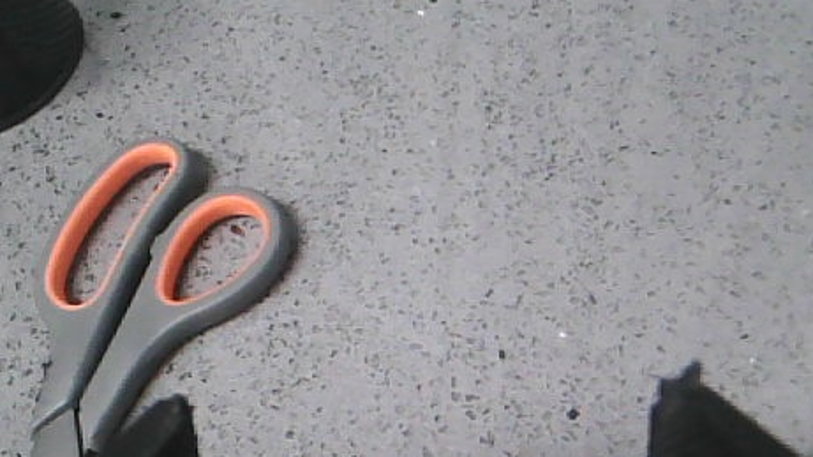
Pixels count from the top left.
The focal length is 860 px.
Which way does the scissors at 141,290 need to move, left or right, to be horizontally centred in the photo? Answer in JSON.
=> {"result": "right"}
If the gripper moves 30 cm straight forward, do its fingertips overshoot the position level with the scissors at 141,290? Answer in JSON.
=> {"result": true}
